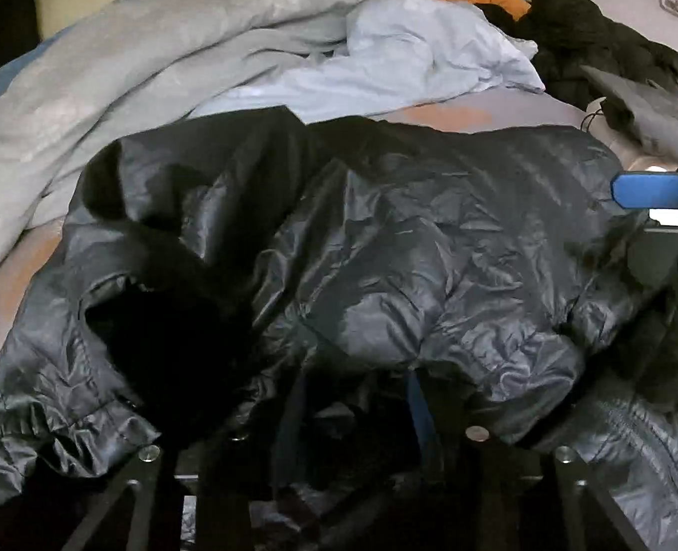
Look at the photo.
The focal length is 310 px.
<question>Between the point at (546, 292) and the point at (519, 71), how much farther out is the latter in m?</question>
<answer>0.269 m.</answer>
<question>Between the point at (455, 278) and the point at (501, 120), how much farther out is the latter in m?</question>
<answer>0.207 m.</answer>
<question>Between the point at (368, 373) and the point at (583, 252), how much farther out is the latter in m?</question>
<answer>0.034 m.</answer>
<question>How distant is the point at (583, 252) from the point at (546, 292) in m?</question>
<answer>0.055 m.</answer>
<question>Depth reading at the point at (320, 235) in m?</question>
<answer>0.141 m.</answer>
<question>Could you work out the distance between the point at (320, 235) and the point at (455, 278) in m?</question>
<answer>0.066 m.</answer>
